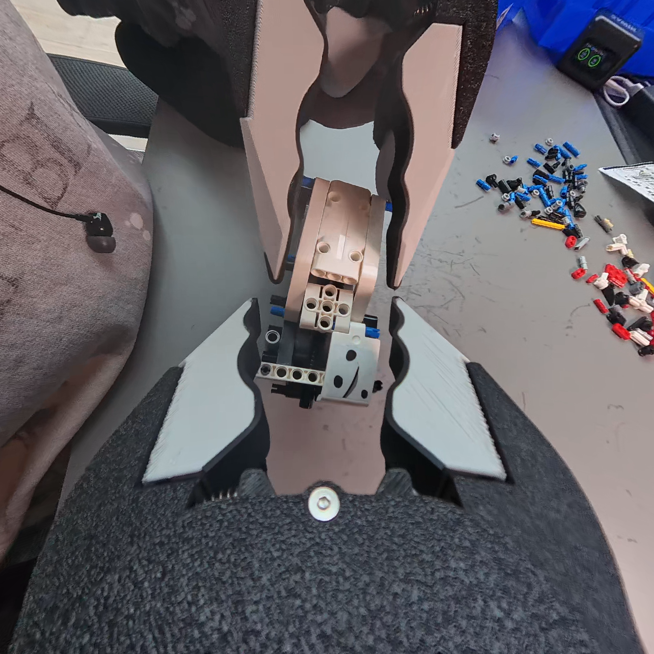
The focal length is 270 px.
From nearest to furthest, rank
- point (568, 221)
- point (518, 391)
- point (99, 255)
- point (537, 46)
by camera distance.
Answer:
1. point (99, 255)
2. point (518, 391)
3. point (568, 221)
4. point (537, 46)

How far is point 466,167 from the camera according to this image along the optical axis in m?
0.309

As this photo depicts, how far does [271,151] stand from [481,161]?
1.031 feet

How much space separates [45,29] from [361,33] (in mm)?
1881

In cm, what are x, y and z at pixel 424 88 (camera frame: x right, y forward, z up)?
(3.9, 10.9, 9.4)

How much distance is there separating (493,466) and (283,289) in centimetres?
18.4

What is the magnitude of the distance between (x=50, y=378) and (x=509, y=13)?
658 mm

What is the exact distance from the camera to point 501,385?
23.0 centimetres

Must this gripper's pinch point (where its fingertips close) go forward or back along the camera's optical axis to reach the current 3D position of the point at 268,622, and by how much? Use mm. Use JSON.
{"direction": "back", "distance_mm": 114}

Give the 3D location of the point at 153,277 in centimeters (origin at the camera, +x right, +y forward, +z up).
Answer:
(-12.8, 20.2, 3.7)

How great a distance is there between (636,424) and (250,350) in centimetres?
34.3

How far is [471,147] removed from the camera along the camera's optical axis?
12.69 inches

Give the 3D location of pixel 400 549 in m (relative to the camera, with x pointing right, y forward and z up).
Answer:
(0.012, 0.046, -0.037)

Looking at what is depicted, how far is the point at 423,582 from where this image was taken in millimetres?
42

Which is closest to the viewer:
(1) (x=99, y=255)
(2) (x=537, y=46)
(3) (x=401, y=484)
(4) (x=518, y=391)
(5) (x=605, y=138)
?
(3) (x=401, y=484)

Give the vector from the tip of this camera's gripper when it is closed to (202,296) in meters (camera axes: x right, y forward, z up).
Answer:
(-0.093, 0.053, 0.008)

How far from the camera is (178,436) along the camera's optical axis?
68 mm

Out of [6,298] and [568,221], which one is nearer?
[6,298]

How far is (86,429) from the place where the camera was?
0.541 feet

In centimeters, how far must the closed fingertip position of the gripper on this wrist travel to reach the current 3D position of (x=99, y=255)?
13.5

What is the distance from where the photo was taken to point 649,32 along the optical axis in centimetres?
41.0

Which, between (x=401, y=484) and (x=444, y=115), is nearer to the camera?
(x=401, y=484)

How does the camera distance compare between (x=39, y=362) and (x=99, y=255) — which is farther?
(x=99, y=255)

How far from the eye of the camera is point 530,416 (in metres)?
0.226

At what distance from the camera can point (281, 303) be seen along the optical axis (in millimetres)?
152

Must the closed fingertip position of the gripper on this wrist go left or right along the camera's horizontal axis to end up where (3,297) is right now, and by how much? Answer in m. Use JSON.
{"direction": "left", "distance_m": 0.139}

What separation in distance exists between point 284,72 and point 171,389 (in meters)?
0.117
